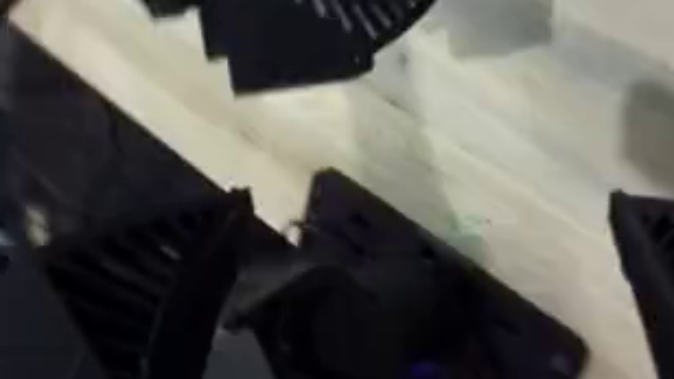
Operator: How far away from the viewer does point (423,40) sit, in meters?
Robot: 0.439 meters.
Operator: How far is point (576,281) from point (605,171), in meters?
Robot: 0.063 meters.
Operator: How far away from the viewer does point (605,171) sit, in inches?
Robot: 15.0 inches.
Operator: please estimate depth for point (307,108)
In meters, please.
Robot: 0.516 meters.
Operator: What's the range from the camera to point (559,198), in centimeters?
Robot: 40.3 centimeters.
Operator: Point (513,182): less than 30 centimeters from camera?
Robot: No.
